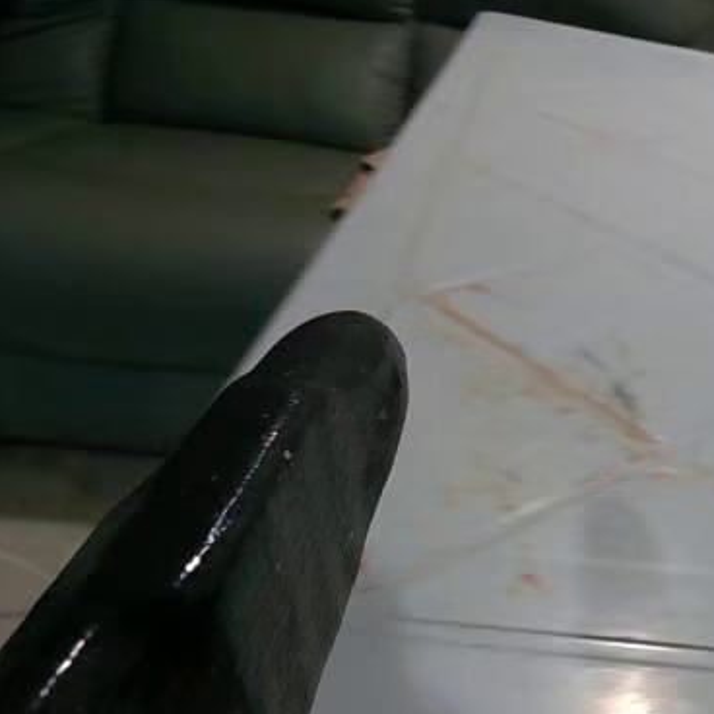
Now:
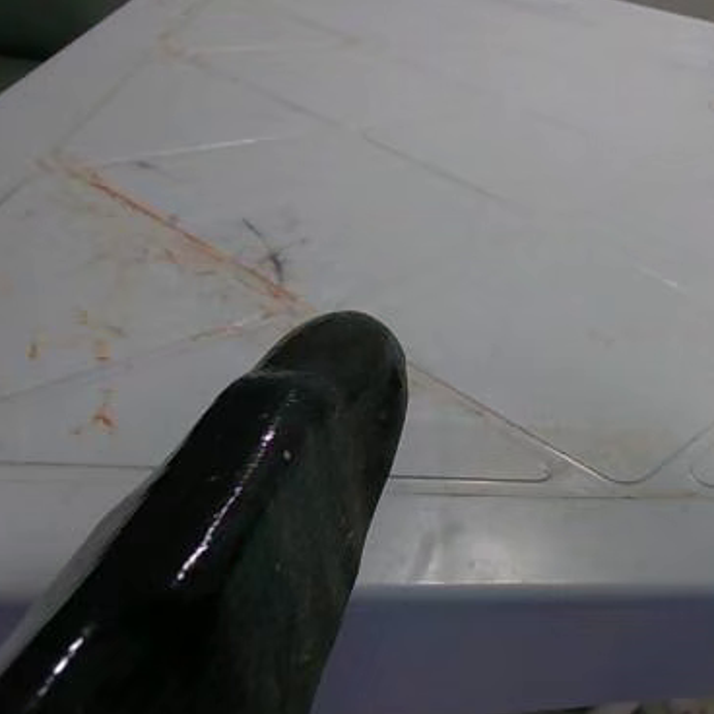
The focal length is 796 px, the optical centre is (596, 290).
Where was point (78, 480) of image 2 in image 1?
[534, 649]
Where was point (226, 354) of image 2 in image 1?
[611, 503]
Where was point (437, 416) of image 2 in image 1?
out of view
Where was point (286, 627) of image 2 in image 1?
on the gripper
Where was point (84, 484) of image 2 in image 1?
[540, 654]
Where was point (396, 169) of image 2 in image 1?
[693, 286]
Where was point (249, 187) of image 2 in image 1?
[572, 310]
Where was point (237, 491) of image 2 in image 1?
on the gripper
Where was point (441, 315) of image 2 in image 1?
out of view
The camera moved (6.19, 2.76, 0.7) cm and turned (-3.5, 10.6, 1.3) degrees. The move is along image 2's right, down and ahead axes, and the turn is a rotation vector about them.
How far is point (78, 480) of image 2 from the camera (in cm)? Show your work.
Match in image 1: (534, 649)
Lens distortion: small
Without the rotation = (534, 649) rotated by (3.5, -10.6, -1.3) degrees = (393, 605)
Parallax in x = 393 - 78 = 315 px
Pixels from centre = 393 - 596 = -203 px
Depth = (focal length * move right - pixels from centre * move ahead) / parallax = (796 * 6.19 - (-203) * 0.7) / 315 = (4927.24 - (-142.1)) / 315 = 5069.34 / 315 = 16.1 cm
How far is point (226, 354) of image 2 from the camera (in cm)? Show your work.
Match in image 1: (611, 503)
Lens distortion: small
Without the rotation = (611, 503) rotated by (3.5, -10.6, -1.3) degrees = (468, 455)
Parallax in x = 468 - 226 = 242 px
Pixels from centre = 468 - 596 = -128 px
Depth = (focal length * move right - pixels from centre * move ahead) / parallax = (796 * 6.19 - (-128) * 0.7) / 242 = (4927.24 - (-89.6)) / 242 = 5016.84 / 242 = 20.7 cm
